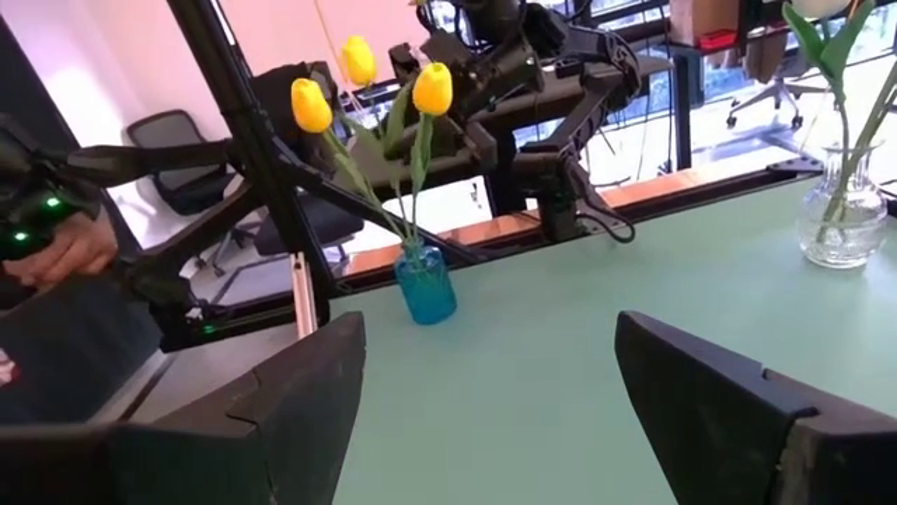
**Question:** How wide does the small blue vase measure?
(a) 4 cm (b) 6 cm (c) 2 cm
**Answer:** b

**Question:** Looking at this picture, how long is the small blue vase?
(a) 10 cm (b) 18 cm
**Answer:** a

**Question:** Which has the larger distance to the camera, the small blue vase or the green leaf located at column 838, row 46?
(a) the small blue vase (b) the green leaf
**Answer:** a

